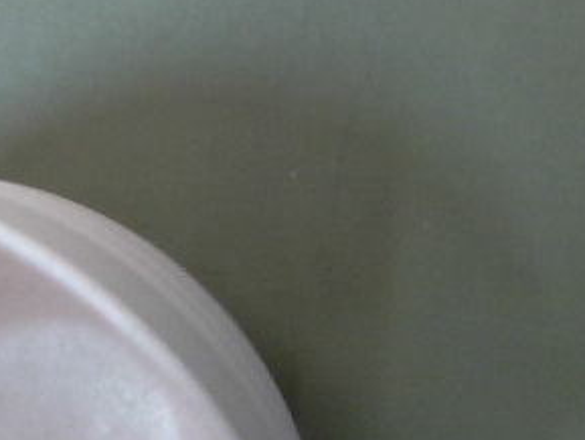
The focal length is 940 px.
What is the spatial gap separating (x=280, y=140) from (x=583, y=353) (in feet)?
0.194

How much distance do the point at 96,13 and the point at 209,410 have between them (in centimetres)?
7.4

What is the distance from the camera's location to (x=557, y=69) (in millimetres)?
142

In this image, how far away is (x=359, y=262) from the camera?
6.23 inches

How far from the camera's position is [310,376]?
0.546 feet

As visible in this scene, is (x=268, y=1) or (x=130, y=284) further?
(x=268, y=1)

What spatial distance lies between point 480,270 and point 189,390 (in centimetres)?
5.7

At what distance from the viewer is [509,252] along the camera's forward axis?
15.2 cm

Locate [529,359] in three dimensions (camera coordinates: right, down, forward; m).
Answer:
(0.038, 0.023, 0.156)

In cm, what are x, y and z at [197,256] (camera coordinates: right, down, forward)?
(-1.7, 0.6, 16.5)

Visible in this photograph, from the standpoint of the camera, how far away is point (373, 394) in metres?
0.164

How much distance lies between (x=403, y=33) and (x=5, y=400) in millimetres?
98

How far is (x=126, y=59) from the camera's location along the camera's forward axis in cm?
15.7

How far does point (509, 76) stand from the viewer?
0.473ft

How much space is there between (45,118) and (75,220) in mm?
31

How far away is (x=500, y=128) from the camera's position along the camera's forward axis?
147 mm

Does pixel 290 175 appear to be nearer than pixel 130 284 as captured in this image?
No

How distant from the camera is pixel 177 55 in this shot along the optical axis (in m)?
0.155

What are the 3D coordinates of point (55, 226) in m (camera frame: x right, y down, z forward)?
(-0.034, 0.001, 0.132)

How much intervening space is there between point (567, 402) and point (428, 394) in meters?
0.022
